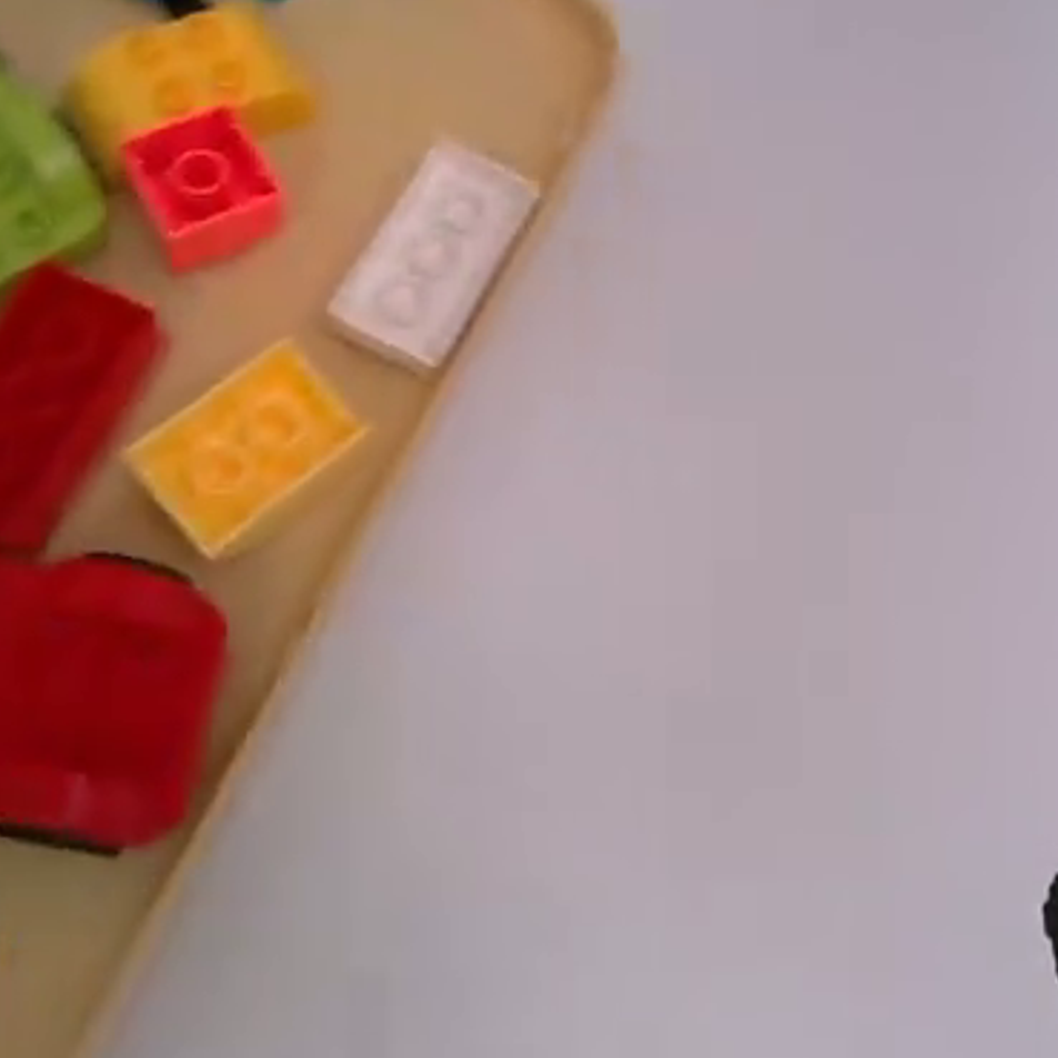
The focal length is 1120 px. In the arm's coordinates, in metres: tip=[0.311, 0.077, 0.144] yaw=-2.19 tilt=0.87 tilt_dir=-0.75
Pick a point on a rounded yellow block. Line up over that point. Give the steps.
Rounded yellow block: pixel (190, 75)
Spot straight below the gripper: (392, 925)
Error right in the picture ~ -0.064 m
Error up in the picture ~ 0.210 m
Picture right, in the arm's axes = (cos(yaw), sin(yaw)) = (cos(-2.19), sin(-2.19)) = (-0.580, -0.814)
Picture up, in the arm's axes = (-sin(yaw), cos(yaw)) = (0.814, -0.580)
Move = error right * picture right + error up * picture up = -0.064 * (-0.580, -0.814) + 0.210 * (0.814, -0.580) = (0.208, -0.070) m
New position = tip + move = (0.311, 0.077) + (0.208, -0.070) = (0.519, 0.007) m
Distance to move = sqrt(0.208**2 + (-0.070)**2) = 0.219 m
Lined up to begin with (within 0.02 m)? 0.219 >= 0.02, so no
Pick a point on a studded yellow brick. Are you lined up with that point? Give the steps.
Studded yellow brick: pixel (245, 445)
Spot straight below the gripper: (392, 925)
Error right in the picture ~ -0.040 m
Error up in the picture ~ 0.104 m
Picture right, in the arm's axes = (cos(yaw), sin(yaw)) = (cos(-2.19), sin(-2.19)) = (-0.580, -0.814)
Picture up, in the arm's axes = (-sin(yaw), cos(yaw)) = (0.814, -0.580)
Move = error right * picture right + error up * picture up = -0.040 * (-0.580, -0.814) + 0.104 * (0.814, -0.580) = (0.108, -0.028) m
New position = tip + move = (0.311, 0.077) + (0.108, -0.028) = (0.419, 0.049) m
Distance to move = sqrt(0.108**2 + (-0.028)**2) = 0.112 m
Lined up (within 0.02 m)? 0.112 >= 0.02, so no
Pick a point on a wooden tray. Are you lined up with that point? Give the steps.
Wooden tray: pixel (566, 32)
Spot straight below the gripper: (392, 925)
Error right in the picture ~ 0.043 m
Error up in the picture ~ 0.257 m
Picture right, in the arm's axes = (cos(yaw), sin(yaw)) = (cos(-2.19), sin(-2.19)) = (-0.580, -0.814)
Picture up, in the arm's axes = (-sin(yaw), cos(yaw)) = (0.814, -0.580)
Move = error right * picture right + error up * picture up = 0.043 * (-0.580, -0.814) + 0.257 * (0.814, -0.580) = (0.184, -0.184) m
New position = tip + move = (0.311, 0.077) + (0.184, -0.184) = (0.495, -0.107) m
Distance to move = sqrt(0.184**2 + (-0.184)**2) = 0.260 m
Lined up (within 0.02 m)? 0.260 >= 0.02, so no
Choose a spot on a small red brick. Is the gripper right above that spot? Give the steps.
Small red brick: pixel (202, 187)
Spot straight below the gripper: (392, 925)
Error right in the picture ~ -0.058 m
Error up in the picture ~ 0.180 m
Picture right, in the arm's axes = (cos(yaw), sin(yaw)) = (cos(-2.19), sin(-2.19)) = (-0.580, -0.814)
Picture up, in the arm's axes = (-sin(yaw), cos(yaw)) = (0.814, -0.580)
Move = error right * picture right + error up * picture up = -0.058 * (-0.580, -0.814) + 0.180 * (0.814, -0.580) = (0.180, -0.057) m
New position = tip + move = (0.311, 0.077) + (0.180, -0.057) = (0.491, 0.020) m
Distance to move = sqrt(0.180**2 + (-0.057)**2) = 0.189 m
Lined up (within 0.02 m)? 0.189 >= 0.02, so no
